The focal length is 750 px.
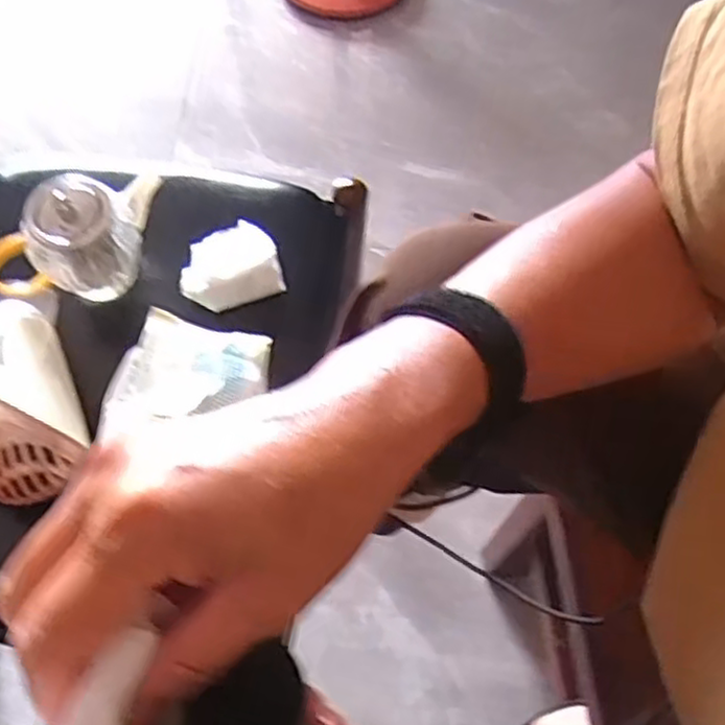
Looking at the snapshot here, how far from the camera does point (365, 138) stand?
1368mm

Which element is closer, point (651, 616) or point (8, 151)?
point (651, 616)

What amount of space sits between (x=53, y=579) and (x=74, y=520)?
1.9 cm

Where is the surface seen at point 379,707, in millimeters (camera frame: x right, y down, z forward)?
(22, 435, 945)

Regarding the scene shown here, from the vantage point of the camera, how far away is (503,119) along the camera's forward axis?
146.9 cm

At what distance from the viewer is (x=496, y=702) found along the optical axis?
895 millimetres

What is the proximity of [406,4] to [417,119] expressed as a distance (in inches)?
12.64

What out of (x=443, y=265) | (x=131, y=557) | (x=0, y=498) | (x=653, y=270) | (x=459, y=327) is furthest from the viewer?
(x=0, y=498)

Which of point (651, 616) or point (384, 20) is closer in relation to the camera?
point (651, 616)

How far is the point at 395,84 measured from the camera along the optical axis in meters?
1.45

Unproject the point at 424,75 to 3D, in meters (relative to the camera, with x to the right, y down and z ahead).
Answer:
(0.124, -0.571, 1.495)

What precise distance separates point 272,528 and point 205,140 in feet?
4.00

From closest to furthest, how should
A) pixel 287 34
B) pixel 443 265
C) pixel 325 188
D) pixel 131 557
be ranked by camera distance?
pixel 131 557 → pixel 443 265 → pixel 325 188 → pixel 287 34

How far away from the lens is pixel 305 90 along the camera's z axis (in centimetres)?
141.2

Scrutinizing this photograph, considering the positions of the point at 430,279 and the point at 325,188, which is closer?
the point at 430,279

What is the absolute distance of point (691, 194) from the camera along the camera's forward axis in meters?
0.31

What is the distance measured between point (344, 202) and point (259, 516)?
0.56 metres

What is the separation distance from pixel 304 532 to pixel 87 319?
0.50 metres

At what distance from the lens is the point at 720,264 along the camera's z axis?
1.012 ft

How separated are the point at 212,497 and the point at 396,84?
4.531ft

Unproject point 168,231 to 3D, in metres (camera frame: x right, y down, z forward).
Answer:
(-0.180, -0.122, 0.697)

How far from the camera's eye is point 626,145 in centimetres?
145.1

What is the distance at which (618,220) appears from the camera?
0.32m
